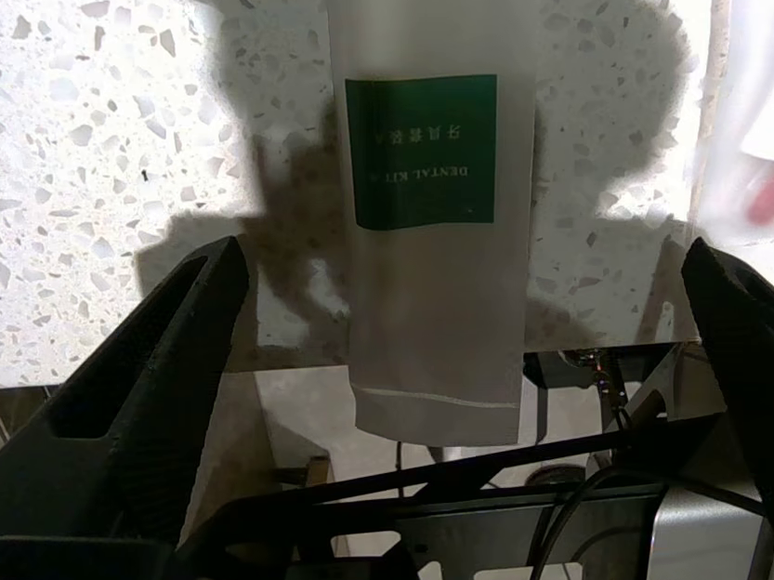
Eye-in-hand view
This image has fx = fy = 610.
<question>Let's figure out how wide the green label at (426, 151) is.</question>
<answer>1.1 in</answer>
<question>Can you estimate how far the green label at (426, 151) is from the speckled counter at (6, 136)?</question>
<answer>3.3 in</answer>
